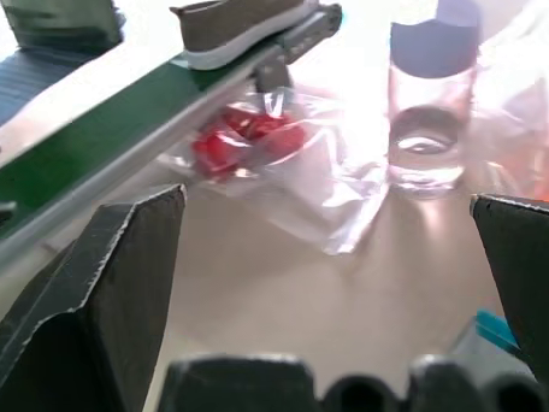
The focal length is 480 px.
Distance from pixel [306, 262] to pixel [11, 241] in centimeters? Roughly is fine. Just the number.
20
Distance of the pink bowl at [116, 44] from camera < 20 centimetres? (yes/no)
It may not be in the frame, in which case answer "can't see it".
can't see it
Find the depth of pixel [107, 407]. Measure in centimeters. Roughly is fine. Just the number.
7
